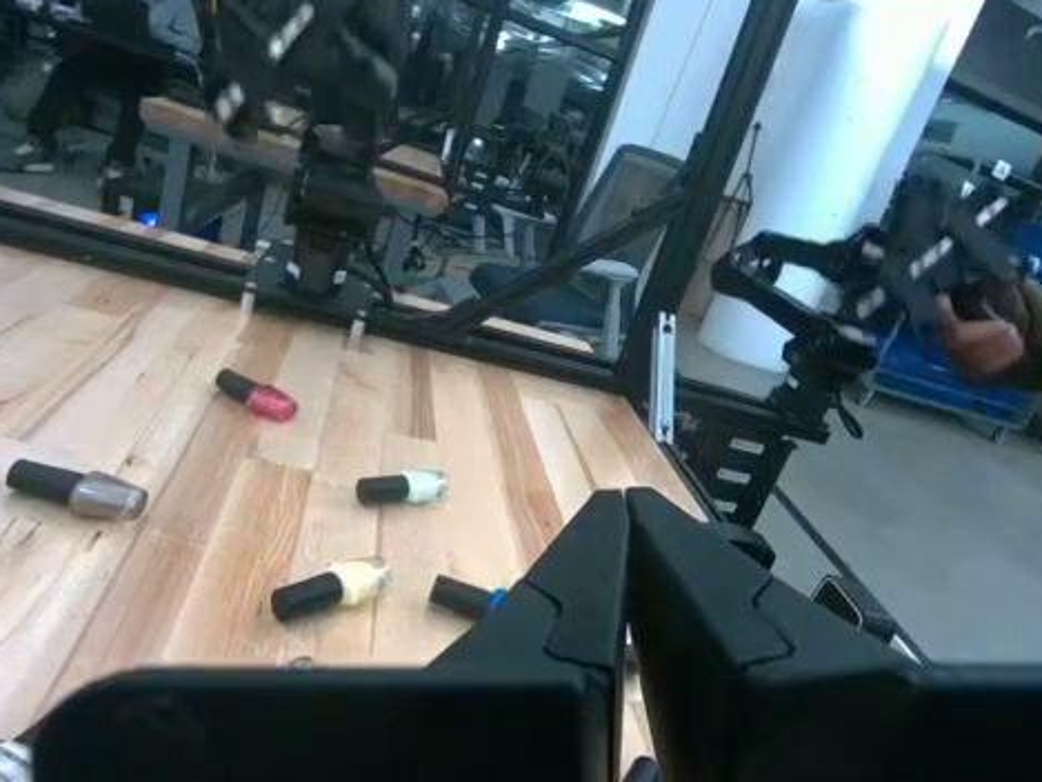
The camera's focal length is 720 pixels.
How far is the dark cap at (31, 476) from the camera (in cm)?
37.1
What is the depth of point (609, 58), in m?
3.379
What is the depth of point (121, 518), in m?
0.376
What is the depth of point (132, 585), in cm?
33.7
